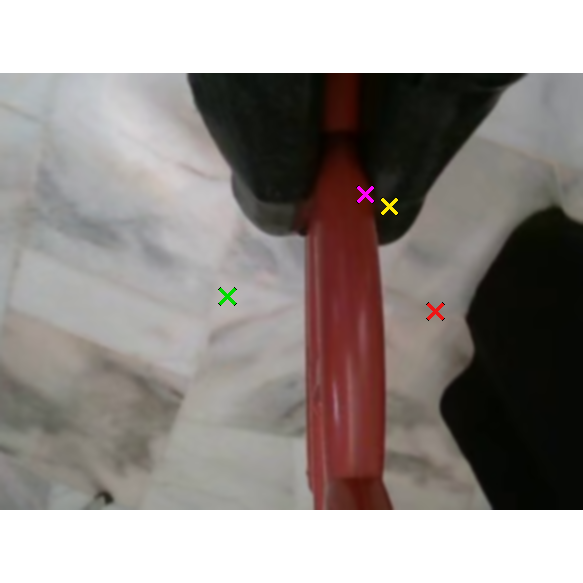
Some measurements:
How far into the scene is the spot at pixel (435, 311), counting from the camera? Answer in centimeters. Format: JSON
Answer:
{"estimate_cm": 90.3}
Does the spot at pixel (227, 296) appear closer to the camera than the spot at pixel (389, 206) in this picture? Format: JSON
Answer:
{"estimate": false}
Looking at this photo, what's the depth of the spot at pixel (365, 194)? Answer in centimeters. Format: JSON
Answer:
{"estimate_cm": 7.0}
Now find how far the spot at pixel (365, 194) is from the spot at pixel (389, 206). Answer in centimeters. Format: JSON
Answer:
{"estimate_cm": 0.7}
